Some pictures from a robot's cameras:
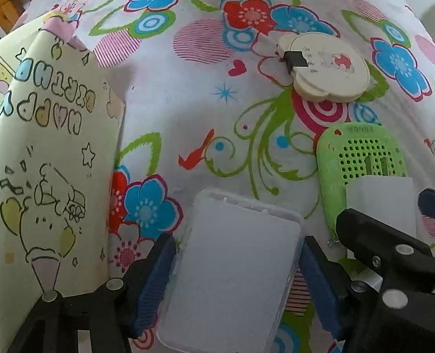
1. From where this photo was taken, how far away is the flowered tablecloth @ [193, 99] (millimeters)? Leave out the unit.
161
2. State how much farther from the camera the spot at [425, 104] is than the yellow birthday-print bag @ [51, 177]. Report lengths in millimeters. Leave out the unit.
74
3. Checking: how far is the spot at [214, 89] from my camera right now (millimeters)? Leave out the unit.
163
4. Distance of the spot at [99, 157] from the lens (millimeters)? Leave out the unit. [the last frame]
126
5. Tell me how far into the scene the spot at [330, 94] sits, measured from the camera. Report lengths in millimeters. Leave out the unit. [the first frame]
151
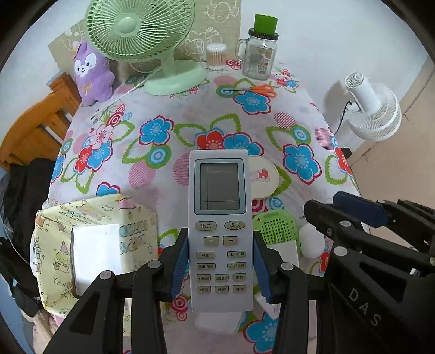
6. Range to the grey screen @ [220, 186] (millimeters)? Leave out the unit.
114
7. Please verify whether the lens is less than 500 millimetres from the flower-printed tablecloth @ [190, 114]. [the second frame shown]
Yes.
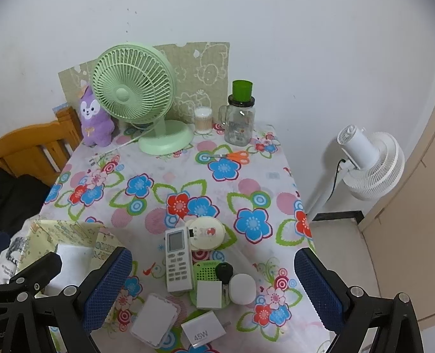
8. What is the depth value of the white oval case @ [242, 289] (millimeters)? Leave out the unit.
279
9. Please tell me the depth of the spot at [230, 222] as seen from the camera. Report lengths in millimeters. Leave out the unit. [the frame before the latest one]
108
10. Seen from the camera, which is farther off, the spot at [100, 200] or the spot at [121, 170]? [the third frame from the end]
spot at [121, 170]
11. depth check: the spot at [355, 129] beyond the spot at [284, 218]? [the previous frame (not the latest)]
Yes.
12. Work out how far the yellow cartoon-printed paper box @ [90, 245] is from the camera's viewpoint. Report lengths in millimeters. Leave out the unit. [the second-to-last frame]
212
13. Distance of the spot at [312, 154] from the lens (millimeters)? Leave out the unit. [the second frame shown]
281
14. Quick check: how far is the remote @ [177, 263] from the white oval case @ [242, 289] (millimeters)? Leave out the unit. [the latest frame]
117
